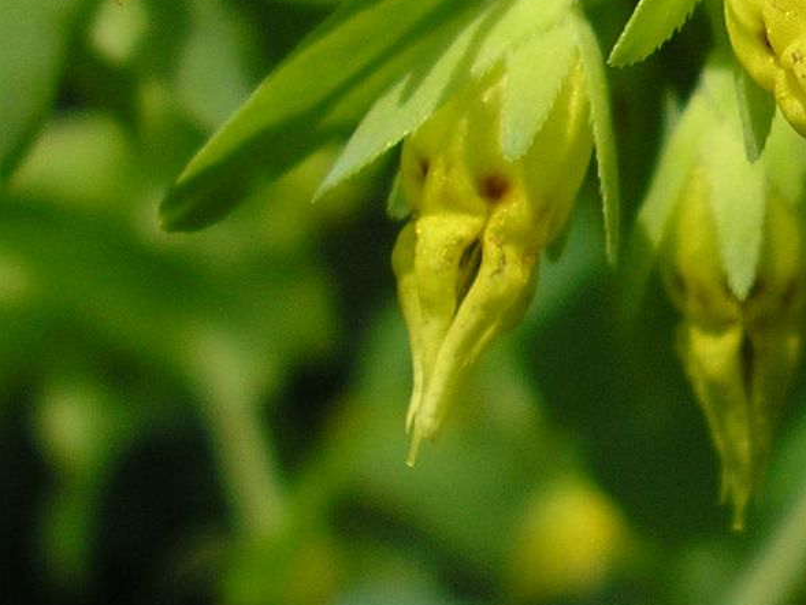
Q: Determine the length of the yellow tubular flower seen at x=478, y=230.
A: ~13 millimeters
